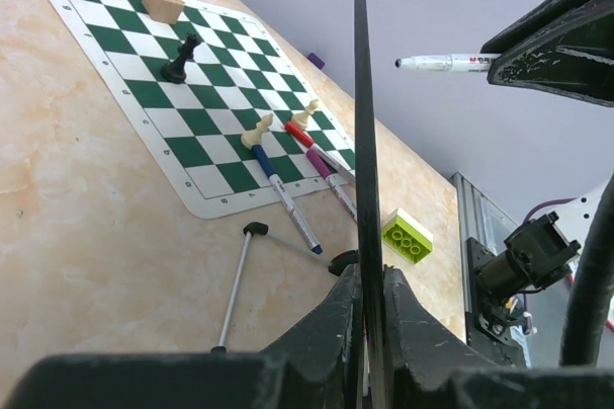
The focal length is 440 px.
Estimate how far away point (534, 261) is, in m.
0.58
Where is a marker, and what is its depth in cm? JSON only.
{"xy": [464, 63], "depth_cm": 23.7}
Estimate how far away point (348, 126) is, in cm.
70.2
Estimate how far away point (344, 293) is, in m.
0.12
